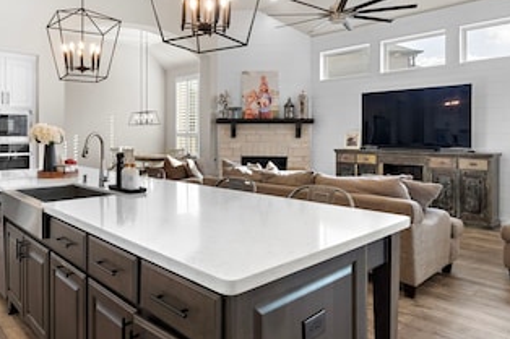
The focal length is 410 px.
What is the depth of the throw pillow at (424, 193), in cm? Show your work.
Edges: (401, 180), (442, 187)
Actual span ≈ 35.3 cm
Span in the image = √((442 − 401)² + (187 − 180)²) = 42 px
Distance from the camera = focal length × actual span / span in the image = 410 × 35.3 / 42 = 344.6 cm
